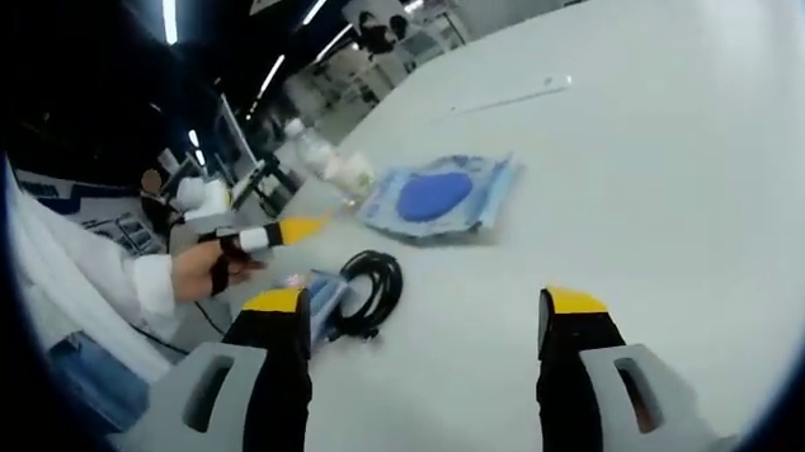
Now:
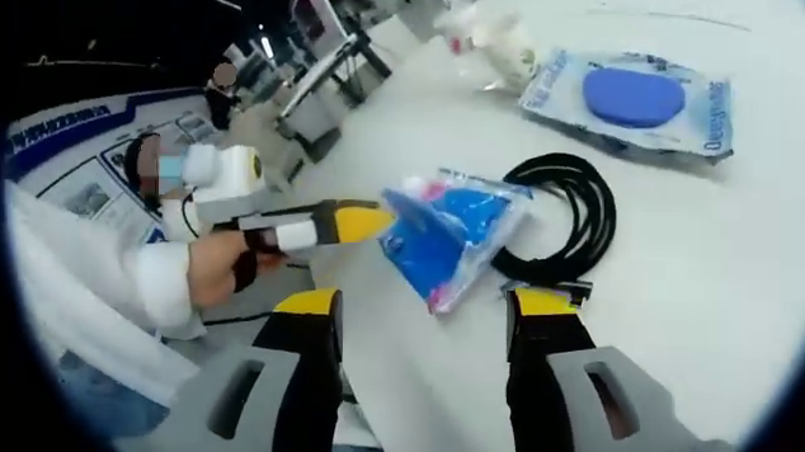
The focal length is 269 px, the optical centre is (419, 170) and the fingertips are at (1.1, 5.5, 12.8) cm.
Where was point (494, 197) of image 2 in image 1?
[332, 281]
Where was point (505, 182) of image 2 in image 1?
[341, 272]
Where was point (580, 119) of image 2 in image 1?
[390, 223]
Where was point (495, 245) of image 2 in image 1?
[323, 309]
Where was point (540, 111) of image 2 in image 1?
[368, 220]
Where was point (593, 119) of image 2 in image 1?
[400, 221]
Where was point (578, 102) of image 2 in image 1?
[394, 208]
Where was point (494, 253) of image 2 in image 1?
[324, 314]
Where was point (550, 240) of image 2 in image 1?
[357, 305]
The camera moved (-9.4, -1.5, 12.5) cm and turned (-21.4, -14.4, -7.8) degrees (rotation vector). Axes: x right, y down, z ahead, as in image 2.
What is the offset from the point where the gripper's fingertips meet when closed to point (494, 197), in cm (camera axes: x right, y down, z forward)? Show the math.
Same point in image 1: (332, 281)
Lens distortion: too large to triangulate
Estimated depth ≈ 19.7 cm
Right of the camera ≈ 5.7 cm
Down from the camera ≈ 2.0 cm
Offset = (right, down, depth) - fingertips = (5.7, 2.0, 19.7) - (1.1, 5.5, 12.8) = (4.6, -3.5, 6.9) cm
Would closing now pinch that exact spot? no
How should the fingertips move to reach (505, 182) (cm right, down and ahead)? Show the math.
Same point in image 1: (341, 272)
Lens distortion: too large to triangulate
Estimated depth ≈ 21.5 cm
Right of the camera ≈ 7.2 cm
Down from the camera ≈ 1.0 cm
Offset = (right, down, depth) - fingertips = (7.2, 1.0, 21.5) - (1.1, 5.5, 12.8) = (6.1, -4.5, 8.7) cm
Would closing now pinch that exact spot? no
